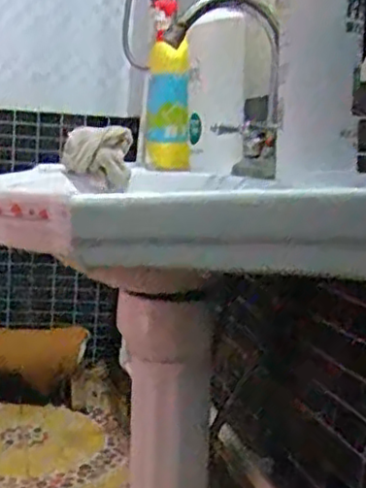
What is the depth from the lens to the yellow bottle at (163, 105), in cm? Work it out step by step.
Opposite edges: (167, 42), (166, 170)
Actual size across the view ≈ 19.7 cm
Size in the image = √((167 − 166)² + (170 − 42)²) = 128 px
Focal length ≈ 680 px
Depth = focal length × actual size ÷ size in the image = 680 × 19.7 ÷ 128 = 104.7 cm
